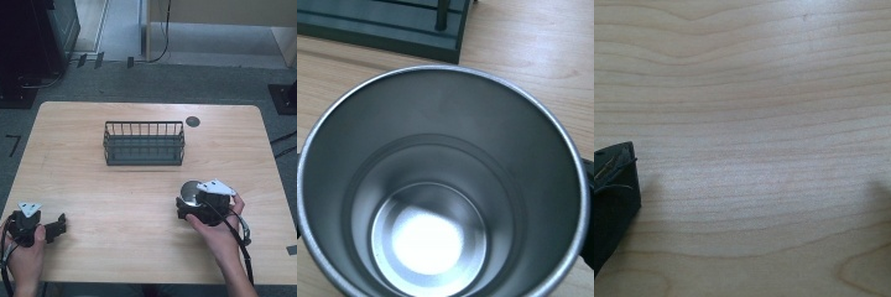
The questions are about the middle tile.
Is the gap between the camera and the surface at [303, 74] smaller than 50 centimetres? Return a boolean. true
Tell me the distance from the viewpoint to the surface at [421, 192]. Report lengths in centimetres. 12.5
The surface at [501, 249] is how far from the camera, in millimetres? 100
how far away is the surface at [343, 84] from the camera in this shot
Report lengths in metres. 0.199
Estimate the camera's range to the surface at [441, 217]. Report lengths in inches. 4.9
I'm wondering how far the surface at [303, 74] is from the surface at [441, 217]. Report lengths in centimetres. 16.4
